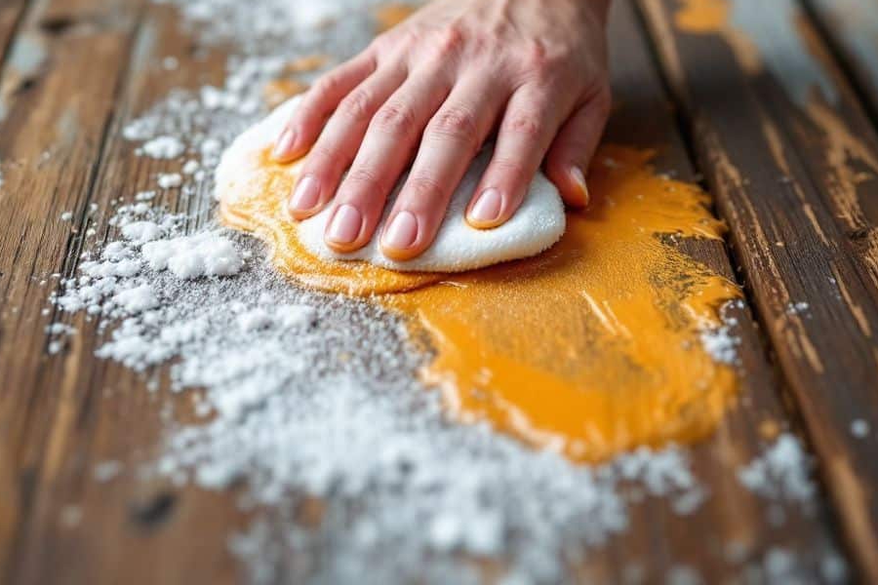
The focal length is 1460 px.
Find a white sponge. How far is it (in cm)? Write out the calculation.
Position in the image: (451, 231)
Edge pixels: (218, 168), (553, 242)
Apparent size = √((553 - 218)² + (242 - 168)²) = 343 px
Physical size ≈ 15.0 cm
Depth = focal length × physical size / apparent size = 1460 × 15.0 / 343 = 63.8 cm
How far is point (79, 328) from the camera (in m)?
0.60
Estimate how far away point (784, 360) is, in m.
0.59
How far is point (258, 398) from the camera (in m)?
0.57
